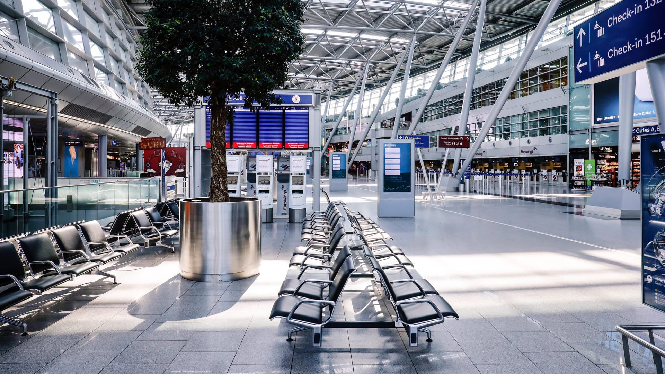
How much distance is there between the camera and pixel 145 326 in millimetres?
3891

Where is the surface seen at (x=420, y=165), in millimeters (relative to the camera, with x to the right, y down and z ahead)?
(11913, -2937, 54438)

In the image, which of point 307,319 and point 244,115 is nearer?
point 307,319

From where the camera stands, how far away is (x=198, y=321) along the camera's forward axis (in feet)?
13.2

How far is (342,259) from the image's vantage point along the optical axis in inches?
155

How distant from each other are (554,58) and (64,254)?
31075mm

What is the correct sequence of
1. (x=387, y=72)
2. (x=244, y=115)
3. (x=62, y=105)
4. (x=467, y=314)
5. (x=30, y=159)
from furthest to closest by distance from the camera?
(x=387, y=72) → (x=30, y=159) → (x=62, y=105) → (x=244, y=115) → (x=467, y=314)

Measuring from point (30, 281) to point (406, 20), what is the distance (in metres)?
31.7

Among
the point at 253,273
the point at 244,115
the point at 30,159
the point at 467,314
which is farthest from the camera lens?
the point at 30,159

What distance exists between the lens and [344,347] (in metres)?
3.46

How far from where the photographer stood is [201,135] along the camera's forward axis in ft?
37.9

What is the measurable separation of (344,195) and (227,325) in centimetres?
1929

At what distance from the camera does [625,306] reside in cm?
450

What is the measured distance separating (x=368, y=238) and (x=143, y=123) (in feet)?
74.4

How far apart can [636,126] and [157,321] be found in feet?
68.5

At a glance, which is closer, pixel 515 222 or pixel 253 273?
pixel 253 273

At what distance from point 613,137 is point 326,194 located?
21.5 meters

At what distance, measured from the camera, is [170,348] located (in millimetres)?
3379

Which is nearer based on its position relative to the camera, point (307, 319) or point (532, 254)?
point (307, 319)

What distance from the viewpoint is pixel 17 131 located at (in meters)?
19.1

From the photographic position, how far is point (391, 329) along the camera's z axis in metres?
3.86

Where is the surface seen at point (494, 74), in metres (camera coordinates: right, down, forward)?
(13.93, -9.65, 34.44)

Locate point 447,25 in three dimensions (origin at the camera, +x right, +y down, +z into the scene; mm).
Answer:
(9229, -13015, 32250)
